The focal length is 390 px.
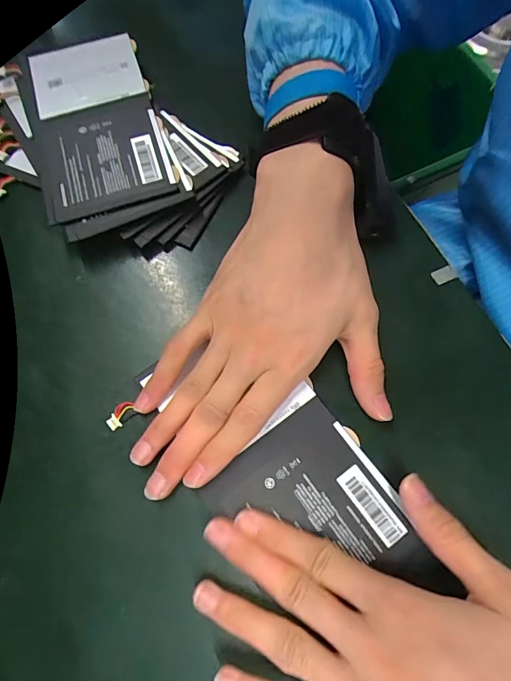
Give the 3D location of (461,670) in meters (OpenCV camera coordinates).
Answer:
(0.078, 0.126, 0.150)

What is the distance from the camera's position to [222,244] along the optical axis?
0.278 m

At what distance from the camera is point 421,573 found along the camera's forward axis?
206 millimetres

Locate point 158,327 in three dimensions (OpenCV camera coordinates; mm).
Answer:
(-64, -8, 260)

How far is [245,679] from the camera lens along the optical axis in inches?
7.11

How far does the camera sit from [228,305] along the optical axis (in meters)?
0.231

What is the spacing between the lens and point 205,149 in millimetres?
291

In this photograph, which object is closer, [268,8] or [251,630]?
[251,630]

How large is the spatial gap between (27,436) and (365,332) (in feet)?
0.689

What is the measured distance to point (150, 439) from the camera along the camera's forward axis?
226 mm

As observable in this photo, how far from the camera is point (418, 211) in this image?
384 millimetres

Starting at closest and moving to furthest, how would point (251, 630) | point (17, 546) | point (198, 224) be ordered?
point (251, 630), point (17, 546), point (198, 224)

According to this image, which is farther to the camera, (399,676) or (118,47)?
(118,47)

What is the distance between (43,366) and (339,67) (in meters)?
0.257

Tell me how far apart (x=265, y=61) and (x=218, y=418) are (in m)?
0.221

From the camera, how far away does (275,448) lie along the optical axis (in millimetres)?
230

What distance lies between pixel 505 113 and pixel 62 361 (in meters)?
0.303

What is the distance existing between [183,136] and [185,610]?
0.308 meters

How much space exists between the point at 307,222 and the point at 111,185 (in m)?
0.145

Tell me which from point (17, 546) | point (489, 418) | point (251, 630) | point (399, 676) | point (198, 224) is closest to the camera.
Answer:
point (399, 676)

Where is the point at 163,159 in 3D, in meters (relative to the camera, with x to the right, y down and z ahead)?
(-0.064, -0.127, 0.277)

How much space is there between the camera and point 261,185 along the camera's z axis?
0.228 m

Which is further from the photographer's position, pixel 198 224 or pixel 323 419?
pixel 198 224
